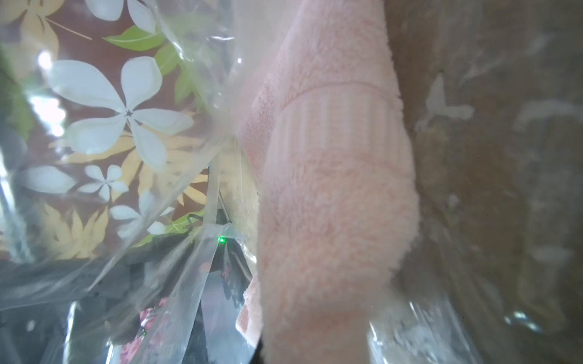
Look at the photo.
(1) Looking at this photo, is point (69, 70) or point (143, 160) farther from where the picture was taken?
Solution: Point (143, 160).
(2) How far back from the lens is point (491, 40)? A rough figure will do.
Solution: 71mm.
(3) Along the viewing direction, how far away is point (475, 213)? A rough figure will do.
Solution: 76mm.
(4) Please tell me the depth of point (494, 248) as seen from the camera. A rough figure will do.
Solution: 71mm.
